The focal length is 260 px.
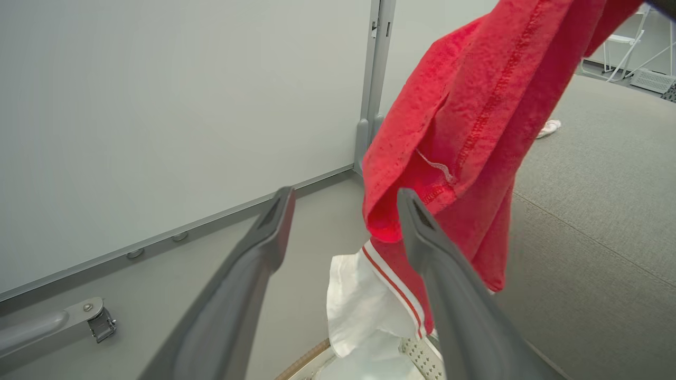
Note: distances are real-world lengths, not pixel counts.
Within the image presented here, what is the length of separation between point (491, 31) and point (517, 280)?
380 mm

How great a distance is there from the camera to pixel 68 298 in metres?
0.501

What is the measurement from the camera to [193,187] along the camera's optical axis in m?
0.573

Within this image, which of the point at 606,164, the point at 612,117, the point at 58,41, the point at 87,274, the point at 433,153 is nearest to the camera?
the point at 433,153

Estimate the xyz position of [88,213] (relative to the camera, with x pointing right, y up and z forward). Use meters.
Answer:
(-0.475, -0.061, 0.473)

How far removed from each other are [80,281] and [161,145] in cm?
36.6

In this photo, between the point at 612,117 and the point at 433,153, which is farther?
the point at 612,117

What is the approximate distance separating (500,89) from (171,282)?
0.670 meters

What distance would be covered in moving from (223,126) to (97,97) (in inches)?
8.06

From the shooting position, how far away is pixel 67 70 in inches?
13.88

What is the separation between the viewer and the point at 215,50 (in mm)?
458

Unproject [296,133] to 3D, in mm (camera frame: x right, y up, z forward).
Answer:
(-104, 124, 660)

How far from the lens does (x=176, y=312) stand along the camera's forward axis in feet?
1.659

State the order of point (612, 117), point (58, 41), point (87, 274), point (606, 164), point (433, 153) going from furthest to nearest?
point (87, 274)
point (612, 117)
point (606, 164)
point (58, 41)
point (433, 153)

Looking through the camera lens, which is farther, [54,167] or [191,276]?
[191,276]

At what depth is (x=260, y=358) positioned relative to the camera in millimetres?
457

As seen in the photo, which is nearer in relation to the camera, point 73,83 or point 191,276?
point 73,83

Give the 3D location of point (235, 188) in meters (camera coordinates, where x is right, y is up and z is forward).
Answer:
(-0.253, -0.016, 0.642)

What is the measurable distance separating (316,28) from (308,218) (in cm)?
46.7

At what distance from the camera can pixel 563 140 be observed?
42.7 centimetres

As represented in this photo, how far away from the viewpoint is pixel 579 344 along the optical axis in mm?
328

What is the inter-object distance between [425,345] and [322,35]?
2.033ft

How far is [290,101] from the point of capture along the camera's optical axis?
602mm
